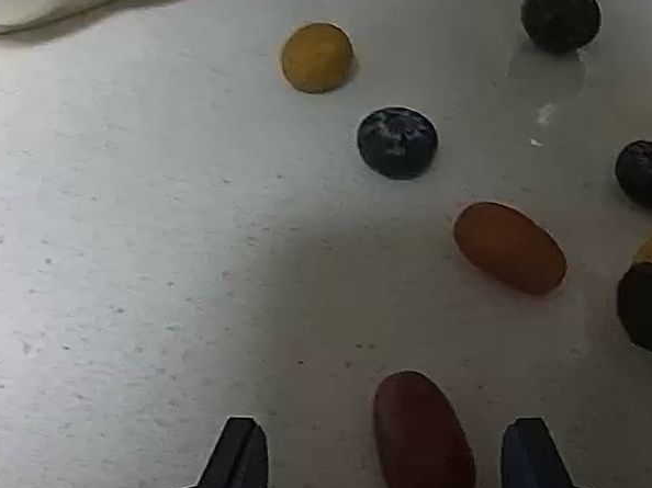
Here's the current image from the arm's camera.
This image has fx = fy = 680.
Left/right direction to push the dark red oval tomato at 423,445 to the small yellow fruit at 316,56: left.
Vertical direction in the photo, the orange-brown oval tomato at 509,249 to the dark red oval tomato at 423,445: down.
the depth move for the dark red oval tomato at 423,445 to reach the small yellow fruit at 316,56, relative to the camera, is farther
The side of the image the orange-brown oval tomato at 509,249 must move toward to reach the small yellow fruit at 316,56 is the left.
Toward the small yellow fruit at 316,56, the dark red oval tomato at 423,445 must move in the image in this vertical direction: up.
